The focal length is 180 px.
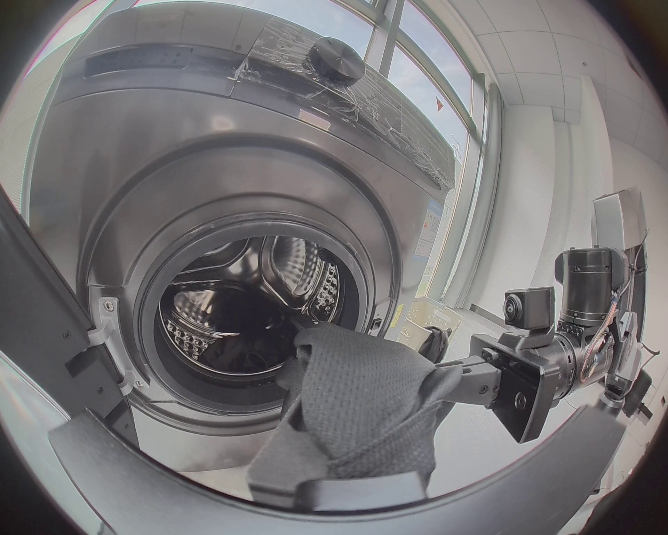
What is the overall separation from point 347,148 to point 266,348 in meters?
0.45

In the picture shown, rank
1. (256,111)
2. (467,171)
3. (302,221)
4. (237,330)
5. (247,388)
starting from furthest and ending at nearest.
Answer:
(467,171) → (237,330) → (247,388) → (302,221) → (256,111)

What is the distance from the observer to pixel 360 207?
0.22 metres

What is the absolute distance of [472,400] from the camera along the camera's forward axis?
0.286ft

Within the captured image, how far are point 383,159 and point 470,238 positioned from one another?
6.659ft

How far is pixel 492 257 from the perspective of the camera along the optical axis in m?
1.69

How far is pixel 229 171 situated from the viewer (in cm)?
13.2

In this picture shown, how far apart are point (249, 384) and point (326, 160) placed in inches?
15.16

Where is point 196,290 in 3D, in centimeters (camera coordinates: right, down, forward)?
(-36.1, 6.2, 40.6)

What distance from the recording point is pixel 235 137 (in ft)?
0.39

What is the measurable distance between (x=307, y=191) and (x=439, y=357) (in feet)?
2.37

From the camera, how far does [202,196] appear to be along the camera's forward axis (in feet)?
0.42

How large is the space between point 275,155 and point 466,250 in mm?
2144

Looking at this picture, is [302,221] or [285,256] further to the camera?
[285,256]

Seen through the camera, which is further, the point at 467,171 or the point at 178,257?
the point at 467,171

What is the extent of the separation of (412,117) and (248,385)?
526mm

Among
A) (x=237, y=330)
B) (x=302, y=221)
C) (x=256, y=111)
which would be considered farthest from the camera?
(x=237, y=330)

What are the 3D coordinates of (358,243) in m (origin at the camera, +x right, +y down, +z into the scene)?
(0.033, -0.032, 0.240)

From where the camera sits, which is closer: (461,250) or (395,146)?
(395,146)

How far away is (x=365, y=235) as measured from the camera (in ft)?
0.79

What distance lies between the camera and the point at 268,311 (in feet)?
1.79

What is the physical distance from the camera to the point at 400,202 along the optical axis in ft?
0.80

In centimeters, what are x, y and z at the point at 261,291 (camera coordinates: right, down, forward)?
(-21.1, 7.1, 50.3)
